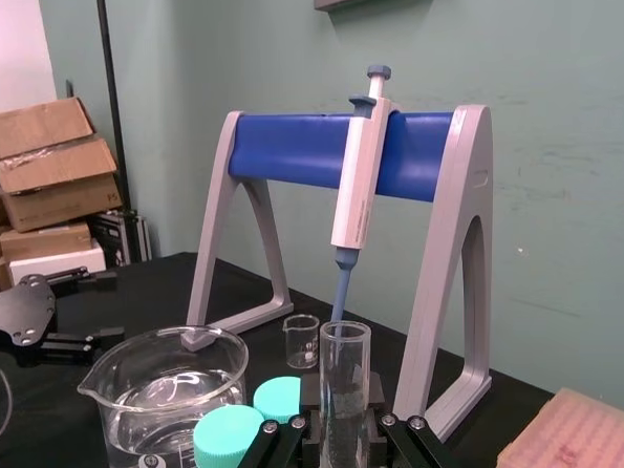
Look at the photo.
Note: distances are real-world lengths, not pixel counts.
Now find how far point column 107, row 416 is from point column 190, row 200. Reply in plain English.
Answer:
The real-world distance between point column 190, row 200 and point column 107, row 416 is approximately 127.3 cm.
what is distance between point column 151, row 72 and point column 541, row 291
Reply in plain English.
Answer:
The Euclidean distance from point column 151, row 72 to point column 541, row 291 measures 139.6 cm.
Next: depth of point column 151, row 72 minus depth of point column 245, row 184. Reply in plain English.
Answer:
Along the viewing axis, point column 151, row 72 lies beyond point column 245, row 184 by 94.6 cm.
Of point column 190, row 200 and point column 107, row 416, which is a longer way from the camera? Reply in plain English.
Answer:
Between point column 190, row 200 and point column 107, row 416, the object deeper in the scene is point column 190, row 200.
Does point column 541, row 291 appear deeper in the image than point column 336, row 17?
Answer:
No
